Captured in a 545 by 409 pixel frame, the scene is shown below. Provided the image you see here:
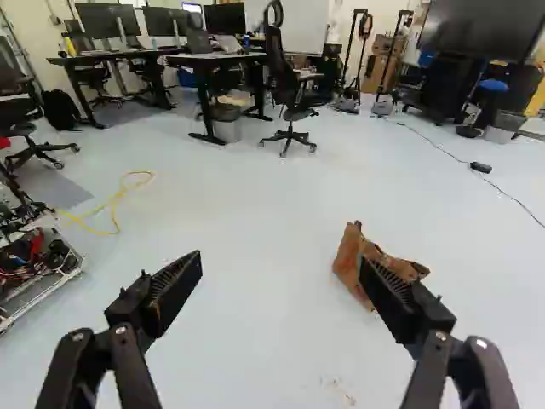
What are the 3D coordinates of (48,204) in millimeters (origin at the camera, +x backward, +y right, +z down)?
(-1495, -1752, -77)

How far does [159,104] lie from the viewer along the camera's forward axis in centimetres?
350.7

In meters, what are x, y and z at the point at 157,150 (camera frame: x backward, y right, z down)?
(-2.242, -1.359, -0.705)

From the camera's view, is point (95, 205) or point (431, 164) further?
point (431, 164)

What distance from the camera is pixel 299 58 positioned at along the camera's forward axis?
16.143 feet

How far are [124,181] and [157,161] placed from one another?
1.325 feet

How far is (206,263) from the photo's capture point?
3.823ft

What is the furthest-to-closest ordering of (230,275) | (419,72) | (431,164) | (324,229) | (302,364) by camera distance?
(419,72)
(431,164)
(324,229)
(230,275)
(302,364)

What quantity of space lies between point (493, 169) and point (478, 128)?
1329 millimetres

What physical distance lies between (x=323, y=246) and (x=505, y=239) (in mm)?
1280

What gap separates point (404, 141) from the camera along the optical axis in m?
2.688

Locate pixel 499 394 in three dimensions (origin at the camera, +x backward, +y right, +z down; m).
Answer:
(-0.076, 0.089, 0.073)

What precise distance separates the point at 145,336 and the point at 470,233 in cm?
190.3

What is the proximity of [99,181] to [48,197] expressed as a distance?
0.358 m

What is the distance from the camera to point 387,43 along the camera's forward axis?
13.268ft

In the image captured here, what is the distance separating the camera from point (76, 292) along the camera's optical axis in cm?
99.9

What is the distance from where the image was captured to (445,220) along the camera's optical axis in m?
1.489

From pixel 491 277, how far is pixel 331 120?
288.5 cm

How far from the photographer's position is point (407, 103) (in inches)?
145.35

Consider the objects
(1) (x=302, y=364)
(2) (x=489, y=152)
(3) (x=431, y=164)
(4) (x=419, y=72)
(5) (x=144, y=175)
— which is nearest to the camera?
(1) (x=302, y=364)

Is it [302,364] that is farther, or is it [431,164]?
[431,164]

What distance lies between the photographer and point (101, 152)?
2.165m
